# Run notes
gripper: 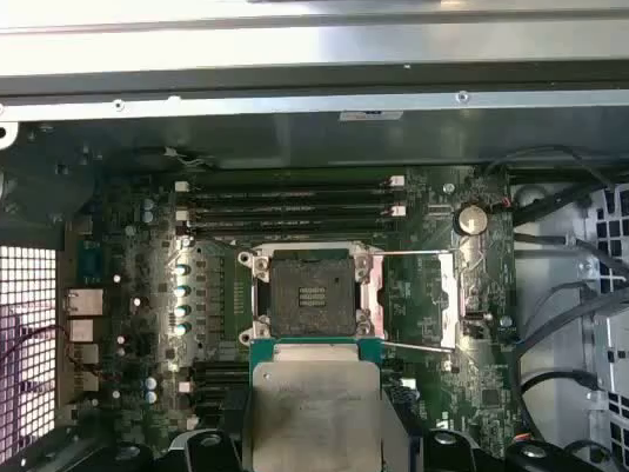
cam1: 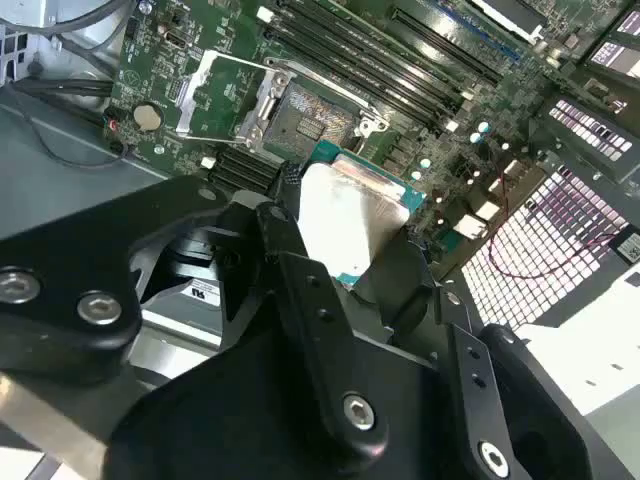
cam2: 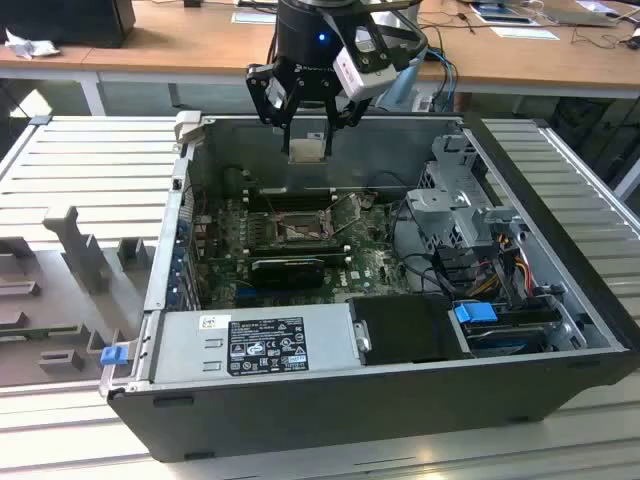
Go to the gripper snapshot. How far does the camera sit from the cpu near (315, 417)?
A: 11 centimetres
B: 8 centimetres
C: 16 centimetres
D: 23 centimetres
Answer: C
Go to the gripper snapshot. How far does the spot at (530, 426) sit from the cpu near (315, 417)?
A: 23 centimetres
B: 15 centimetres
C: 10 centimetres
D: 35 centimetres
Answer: A
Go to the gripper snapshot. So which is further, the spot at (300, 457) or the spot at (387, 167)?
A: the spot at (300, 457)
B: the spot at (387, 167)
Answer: B
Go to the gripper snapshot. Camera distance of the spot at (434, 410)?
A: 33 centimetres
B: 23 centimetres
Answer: A
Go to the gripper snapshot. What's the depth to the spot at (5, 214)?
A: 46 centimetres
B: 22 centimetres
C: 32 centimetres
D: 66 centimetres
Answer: B
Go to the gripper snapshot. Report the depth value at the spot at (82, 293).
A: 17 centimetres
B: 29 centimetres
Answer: B
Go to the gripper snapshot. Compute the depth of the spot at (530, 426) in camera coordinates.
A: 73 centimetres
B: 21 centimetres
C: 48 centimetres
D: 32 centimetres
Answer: D
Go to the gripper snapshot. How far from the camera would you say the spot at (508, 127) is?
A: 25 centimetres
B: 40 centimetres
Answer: A
